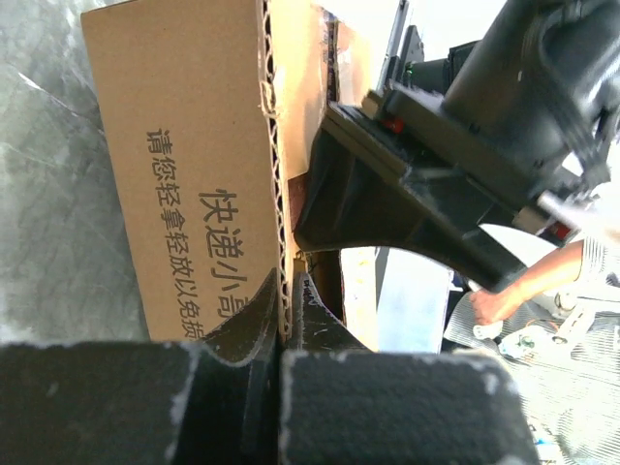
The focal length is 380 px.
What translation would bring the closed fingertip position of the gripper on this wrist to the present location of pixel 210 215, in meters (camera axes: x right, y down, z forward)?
(-0.038, -0.026, 0.021)

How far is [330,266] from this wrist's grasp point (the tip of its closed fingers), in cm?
9.7

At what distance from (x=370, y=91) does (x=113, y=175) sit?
15.0 cm

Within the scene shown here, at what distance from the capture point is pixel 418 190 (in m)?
0.143

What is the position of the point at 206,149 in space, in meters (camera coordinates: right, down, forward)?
(-0.043, -0.036, 0.159)

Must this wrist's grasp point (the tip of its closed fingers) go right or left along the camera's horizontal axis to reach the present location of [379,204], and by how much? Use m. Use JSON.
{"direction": "right", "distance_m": 0.037}

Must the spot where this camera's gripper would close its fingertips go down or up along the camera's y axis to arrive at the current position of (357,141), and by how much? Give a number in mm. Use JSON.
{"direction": "up", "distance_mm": 56}

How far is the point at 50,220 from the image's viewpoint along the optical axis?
0.620 ft

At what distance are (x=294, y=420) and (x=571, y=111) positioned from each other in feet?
0.500

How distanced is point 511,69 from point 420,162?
0.045 meters

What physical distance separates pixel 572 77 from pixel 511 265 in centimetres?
6.8

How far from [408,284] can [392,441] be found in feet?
2.163

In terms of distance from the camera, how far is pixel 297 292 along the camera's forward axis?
11.7 cm

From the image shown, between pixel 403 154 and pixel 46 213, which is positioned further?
pixel 46 213

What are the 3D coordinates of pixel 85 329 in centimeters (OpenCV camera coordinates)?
(-12.2, 5.2, 20.6)

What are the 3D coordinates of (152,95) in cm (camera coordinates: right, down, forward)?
(-6.7, -6.0, 16.2)

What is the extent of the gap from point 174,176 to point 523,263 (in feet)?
0.486

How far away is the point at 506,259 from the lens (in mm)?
130

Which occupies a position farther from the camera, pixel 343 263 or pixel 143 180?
pixel 343 263

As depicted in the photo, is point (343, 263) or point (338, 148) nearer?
point (338, 148)

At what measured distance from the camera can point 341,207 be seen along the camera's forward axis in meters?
0.183

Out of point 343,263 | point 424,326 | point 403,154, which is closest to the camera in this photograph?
point 403,154

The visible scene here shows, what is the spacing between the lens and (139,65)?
159 mm

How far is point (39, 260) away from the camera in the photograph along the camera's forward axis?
0.185 metres

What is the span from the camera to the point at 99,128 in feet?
0.678

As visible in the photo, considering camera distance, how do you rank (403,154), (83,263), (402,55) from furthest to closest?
(402,55) > (83,263) > (403,154)

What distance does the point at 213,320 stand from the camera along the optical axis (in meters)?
0.194
